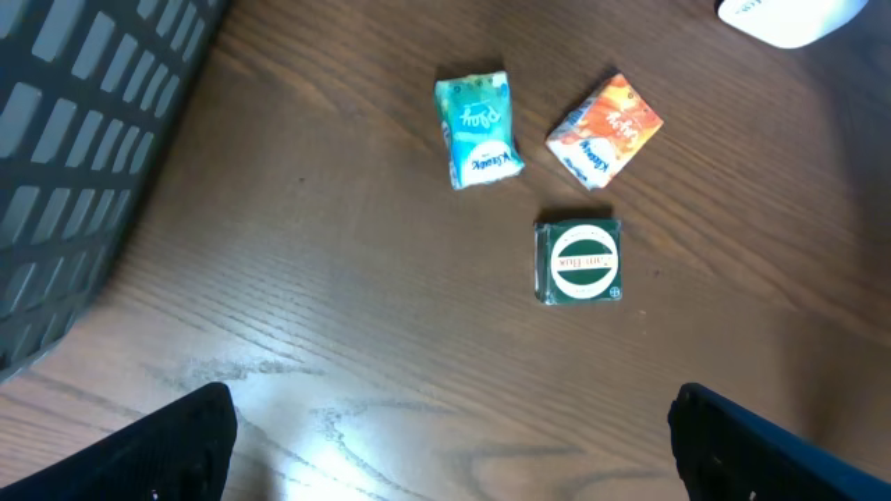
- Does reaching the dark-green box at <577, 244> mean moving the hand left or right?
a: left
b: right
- b
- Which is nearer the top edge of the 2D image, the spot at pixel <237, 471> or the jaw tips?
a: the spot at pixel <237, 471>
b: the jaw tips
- b
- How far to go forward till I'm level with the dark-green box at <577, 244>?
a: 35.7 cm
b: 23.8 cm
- b
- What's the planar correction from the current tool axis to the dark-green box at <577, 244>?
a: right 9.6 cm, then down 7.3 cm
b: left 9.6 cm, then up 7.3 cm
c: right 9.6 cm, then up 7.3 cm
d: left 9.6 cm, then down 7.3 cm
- a
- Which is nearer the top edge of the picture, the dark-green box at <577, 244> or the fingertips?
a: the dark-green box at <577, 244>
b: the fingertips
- a
